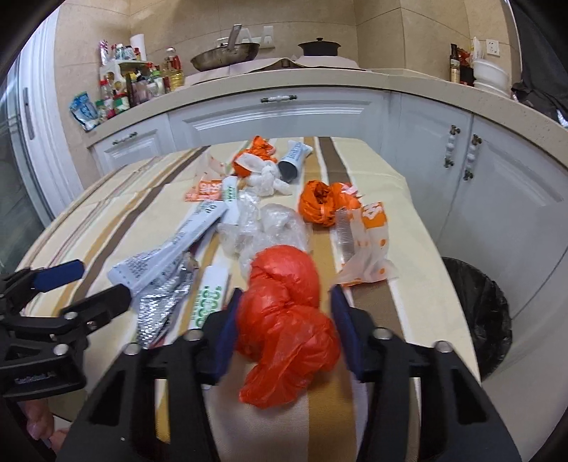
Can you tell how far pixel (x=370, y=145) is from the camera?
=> 29.4 in
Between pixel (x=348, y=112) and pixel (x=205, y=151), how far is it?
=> 20.5 in
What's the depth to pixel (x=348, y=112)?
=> 25.8 in
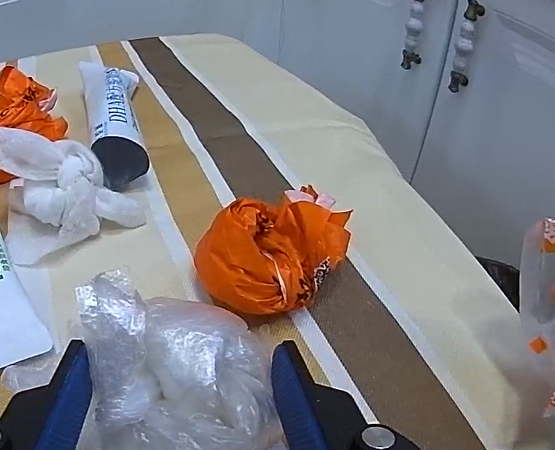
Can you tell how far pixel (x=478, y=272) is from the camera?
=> 7.6 in
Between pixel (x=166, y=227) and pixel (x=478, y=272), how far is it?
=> 5.6 in
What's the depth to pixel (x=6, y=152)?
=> 6.3 in
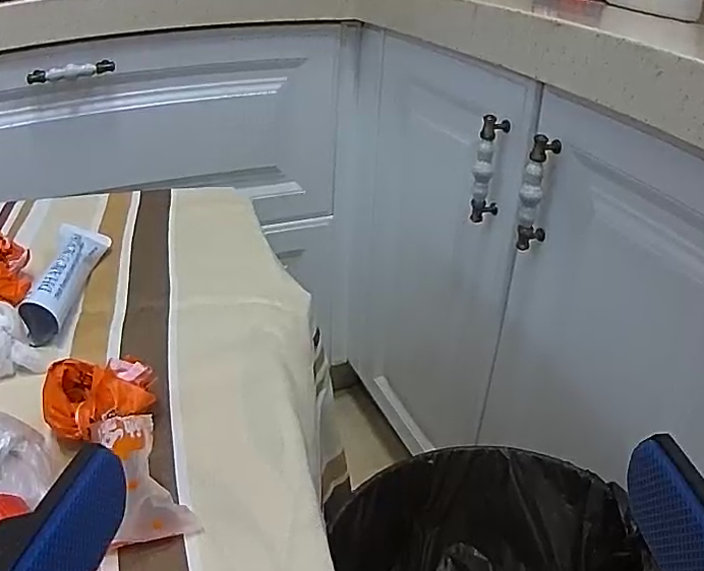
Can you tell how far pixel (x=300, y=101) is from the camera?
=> 34.8 in
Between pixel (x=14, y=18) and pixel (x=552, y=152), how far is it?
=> 25.6 in
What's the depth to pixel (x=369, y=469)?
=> 41.1 in
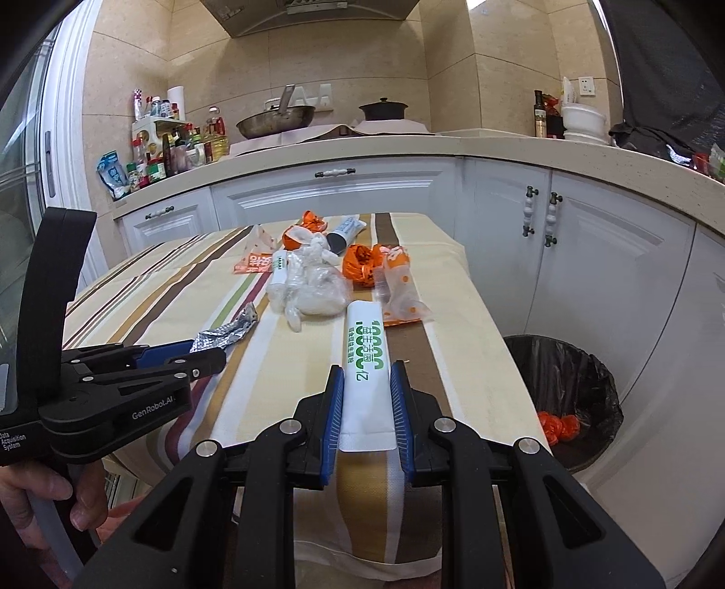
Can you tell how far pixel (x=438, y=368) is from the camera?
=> 6.7 in
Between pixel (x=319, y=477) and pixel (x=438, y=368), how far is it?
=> 4.8 in
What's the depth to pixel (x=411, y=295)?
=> 7.8 in
